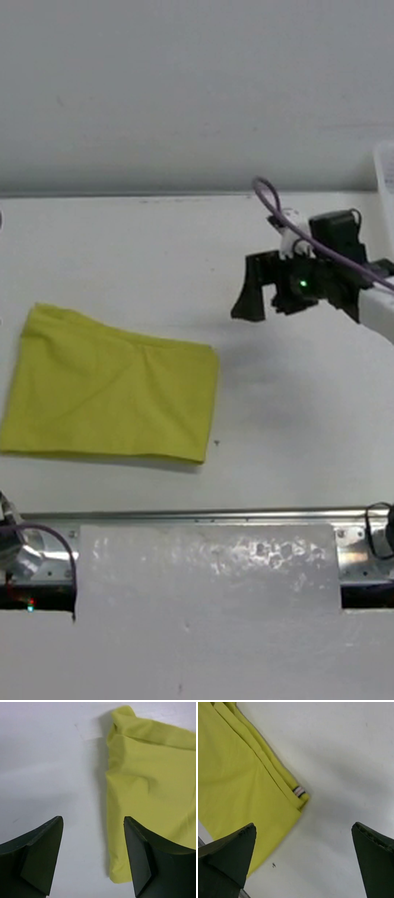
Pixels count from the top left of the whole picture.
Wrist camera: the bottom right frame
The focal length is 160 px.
Moving straight along its axis, the tool tip reaches the level of the trousers @ (234,784) after 18.6 cm.
The side of the gripper that the trousers @ (234,784) is on is the left.
